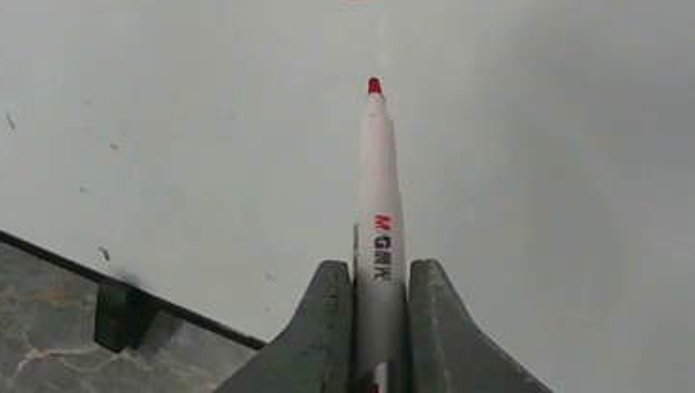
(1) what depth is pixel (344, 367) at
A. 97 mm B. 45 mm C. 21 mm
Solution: A.
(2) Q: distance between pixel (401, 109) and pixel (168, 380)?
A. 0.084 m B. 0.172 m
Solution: B.
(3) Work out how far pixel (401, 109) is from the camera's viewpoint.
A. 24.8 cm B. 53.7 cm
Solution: A.
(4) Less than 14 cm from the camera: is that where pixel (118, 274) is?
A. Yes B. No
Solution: B.
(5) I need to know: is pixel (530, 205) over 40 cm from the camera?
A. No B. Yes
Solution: A.
